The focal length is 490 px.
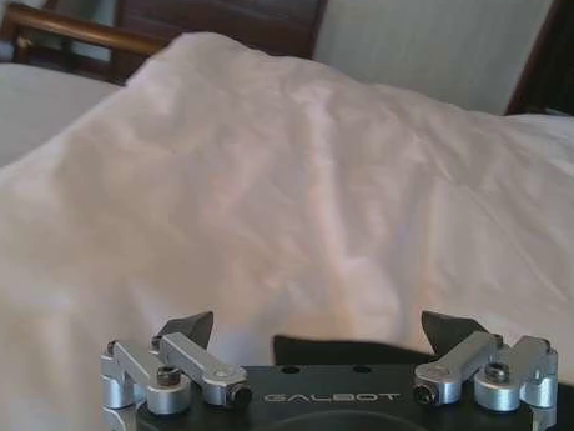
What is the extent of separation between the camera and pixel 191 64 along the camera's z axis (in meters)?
0.963

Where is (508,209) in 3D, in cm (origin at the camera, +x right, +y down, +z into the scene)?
(28.0, -0.8, 61.8)

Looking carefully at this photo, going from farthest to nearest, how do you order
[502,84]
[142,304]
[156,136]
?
[502,84]
[156,136]
[142,304]

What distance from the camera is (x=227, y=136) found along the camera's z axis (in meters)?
0.581

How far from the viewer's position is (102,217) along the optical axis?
0.308 metres

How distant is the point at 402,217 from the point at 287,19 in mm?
2576

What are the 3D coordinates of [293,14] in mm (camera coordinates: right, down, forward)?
(40, -1153, 2807)

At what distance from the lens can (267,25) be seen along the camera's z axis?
2.822 meters

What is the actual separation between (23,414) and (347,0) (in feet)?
11.388

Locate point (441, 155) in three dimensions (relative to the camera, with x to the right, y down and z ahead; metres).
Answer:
(0.245, -0.095, 0.779)

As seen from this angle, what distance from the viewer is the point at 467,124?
3.751 feet

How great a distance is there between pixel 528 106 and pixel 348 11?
1449 millimetres

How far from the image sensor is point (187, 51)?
106.4 cm

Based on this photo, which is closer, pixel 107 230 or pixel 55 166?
pixel 107 230

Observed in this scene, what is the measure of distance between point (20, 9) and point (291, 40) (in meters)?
1.743

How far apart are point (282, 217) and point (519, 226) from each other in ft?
0.987

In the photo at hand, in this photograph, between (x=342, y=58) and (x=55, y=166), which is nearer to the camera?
(x=55, y=166)

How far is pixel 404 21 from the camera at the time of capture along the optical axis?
334.4 cm

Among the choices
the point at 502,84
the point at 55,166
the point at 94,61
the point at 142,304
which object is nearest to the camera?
the point at 142,304

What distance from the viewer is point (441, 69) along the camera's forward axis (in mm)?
3497

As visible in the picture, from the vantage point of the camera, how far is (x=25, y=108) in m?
1.026

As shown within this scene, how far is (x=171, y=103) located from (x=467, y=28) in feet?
10.908

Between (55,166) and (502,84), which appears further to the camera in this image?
(502,84)
